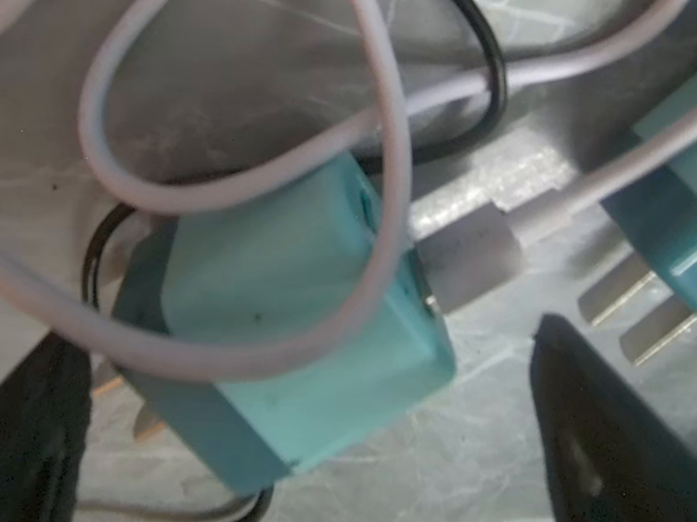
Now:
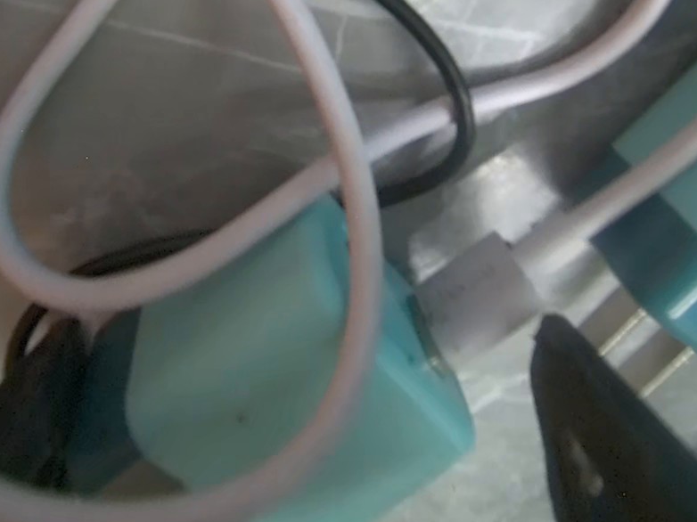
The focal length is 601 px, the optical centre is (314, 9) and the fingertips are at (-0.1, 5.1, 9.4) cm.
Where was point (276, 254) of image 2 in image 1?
[299, 195]
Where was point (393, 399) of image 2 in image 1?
[391, 325]
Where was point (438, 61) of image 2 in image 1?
[479, 33]
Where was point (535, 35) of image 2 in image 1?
[567, 20]
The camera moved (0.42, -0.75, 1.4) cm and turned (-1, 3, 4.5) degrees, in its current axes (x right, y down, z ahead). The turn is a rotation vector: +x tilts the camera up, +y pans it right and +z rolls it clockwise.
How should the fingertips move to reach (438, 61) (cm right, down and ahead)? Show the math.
In image 1: (479, 33)
Lens distortion: small
Without the rotation = (479, 33) rotated by (1, -3, -4.5) degrees = (447, 11)
Parallax in y = 11 - 61 = -50 px
Pixels from centre = 11 - 9 = 2 px
Depth = (focal length * move down - pixels from centre * move ahead) / parallax = (601 * (-0.75) - 2 * 1.4) / (-50) = (-450.75 - 2.8) / (-50) = -453.55 / (-50) = 9.1 cm
Right of the camera = (x - centre x) * depth / focal length = (438 - 314) * 9.1 / 601 = 1.9 cm
Down from the camera = (y - centre y) * depth / focal length = (61 - 9) * 9.1 / 601 = 0.8 cm
From the fingertips = (right, down, depth) - fingertips = (1.9, 0.8, 9.1) - (-0.1, 5.1, 9.4) = (2.0, -4.3, -0.3) cm
If I closed now, would that point be between the fingertips? no
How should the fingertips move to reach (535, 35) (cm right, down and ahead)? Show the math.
In image 1: (567, 20)
Lens distortion: small
Without the rotation = (567, 20) rotated by (1, -3, -4.5) degrees = (530, -9)
Parallax in y = -9 - 35 = -44 px
Pixels from centre = -9 - 9 = -18 px
Depth = (focal length * move down - pixels from centre * move ahead) / parallax = (601 * (-0.75) - (-18) * 1.4) / (-44) = (-450.75 - (-25.2)) / (-44) = -425.55 / (-44) = 9.7 cm
Right of the camera = (x - centre x) * depth / focal length = (535 - 314) * 9.7 / 601 = 3.6 cm
Down from the camera = (y - centre y) * depth / focal length = (35 - 9) * 9.7 / 601 = 0.4 cm
From the fingertips = (right, down, depth) - fingertips = (3.6, 0.4, 9.7) - (-0.1, 5.1, 9.4) = (3.7, -4.7, 0.3) cm
If I closed now, would that point be between the fingertips? no
